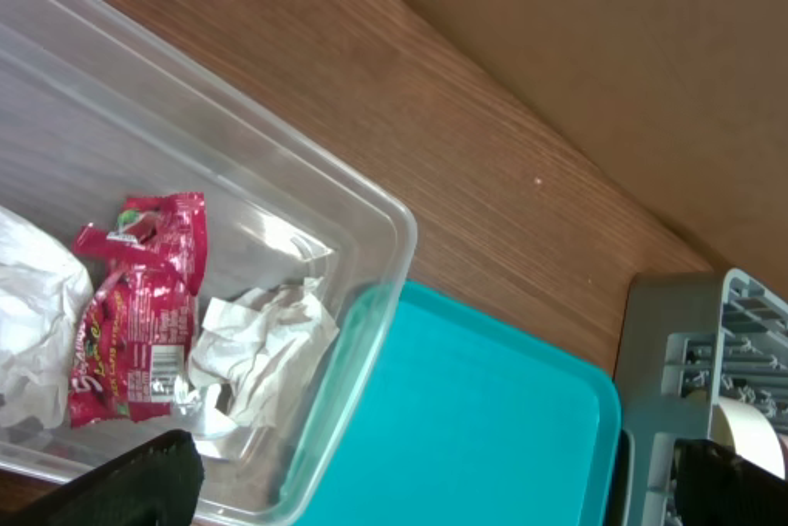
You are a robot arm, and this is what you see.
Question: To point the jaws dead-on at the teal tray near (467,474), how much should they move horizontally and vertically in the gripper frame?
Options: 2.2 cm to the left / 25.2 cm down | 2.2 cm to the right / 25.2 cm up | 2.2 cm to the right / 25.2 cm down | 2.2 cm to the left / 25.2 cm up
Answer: 2.2 cm to the right / 25.2 cm down

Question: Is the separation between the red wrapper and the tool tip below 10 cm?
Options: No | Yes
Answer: No

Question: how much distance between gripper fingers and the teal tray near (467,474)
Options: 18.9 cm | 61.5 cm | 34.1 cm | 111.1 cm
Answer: 34.1 cm

